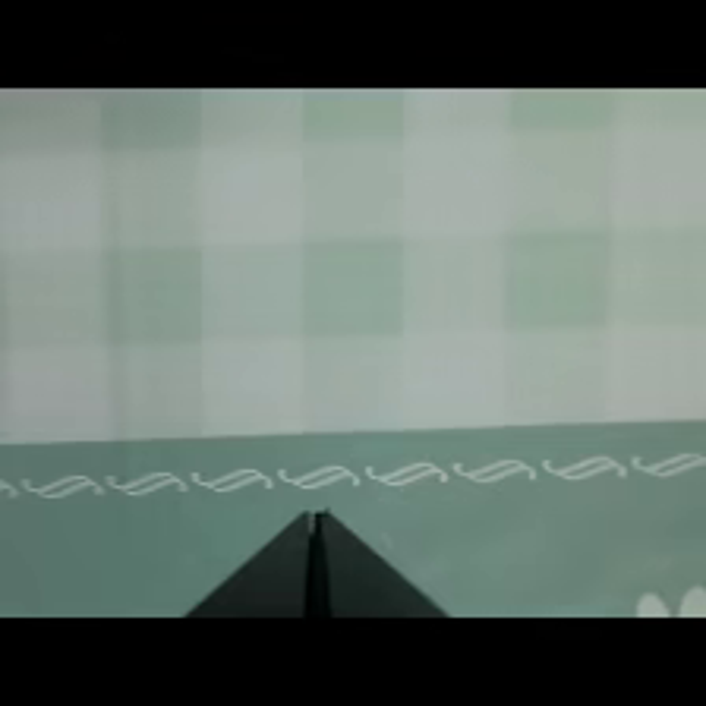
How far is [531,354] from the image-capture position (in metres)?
0.312

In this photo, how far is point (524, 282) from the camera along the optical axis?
30.9 centimetres

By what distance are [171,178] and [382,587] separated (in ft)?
0.743

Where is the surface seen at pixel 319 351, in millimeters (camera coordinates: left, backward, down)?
(-6, -315, -18)

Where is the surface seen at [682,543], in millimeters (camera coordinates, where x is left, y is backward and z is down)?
(-166, -321, 67)

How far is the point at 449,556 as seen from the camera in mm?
328

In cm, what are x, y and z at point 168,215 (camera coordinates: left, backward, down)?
(6.0, -31.2, -7.6)

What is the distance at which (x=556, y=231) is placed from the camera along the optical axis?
1.005 feet

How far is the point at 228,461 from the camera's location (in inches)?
12.89

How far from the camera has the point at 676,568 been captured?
0.322m

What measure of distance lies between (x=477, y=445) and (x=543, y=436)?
0.029m

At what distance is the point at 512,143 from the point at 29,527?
0.901 feet

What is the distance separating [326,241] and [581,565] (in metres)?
0.181

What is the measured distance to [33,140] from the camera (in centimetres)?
31.4

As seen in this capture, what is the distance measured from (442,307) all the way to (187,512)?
14.7 centimetres

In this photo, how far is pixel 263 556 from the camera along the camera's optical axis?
161 millimetres

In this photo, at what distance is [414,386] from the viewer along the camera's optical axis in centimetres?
31.5

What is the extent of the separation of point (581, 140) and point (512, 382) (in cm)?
10.5
